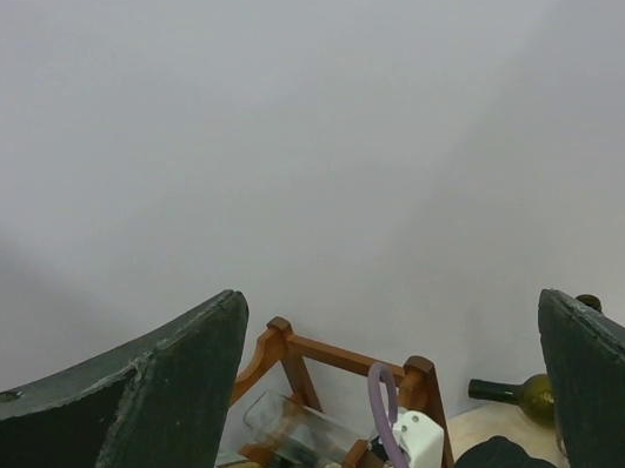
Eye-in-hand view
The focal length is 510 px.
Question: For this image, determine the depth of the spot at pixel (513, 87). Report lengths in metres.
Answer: approximately 0.59m

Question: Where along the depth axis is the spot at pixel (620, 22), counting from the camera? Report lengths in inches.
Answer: approximately 23in

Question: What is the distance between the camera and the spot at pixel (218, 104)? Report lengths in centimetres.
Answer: approximately 56cm

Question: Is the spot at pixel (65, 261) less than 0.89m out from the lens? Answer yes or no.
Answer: yes

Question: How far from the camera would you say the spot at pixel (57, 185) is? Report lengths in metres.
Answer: approximately 0.57m

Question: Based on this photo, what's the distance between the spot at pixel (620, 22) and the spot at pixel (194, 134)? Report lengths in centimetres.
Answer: approximately 52cm

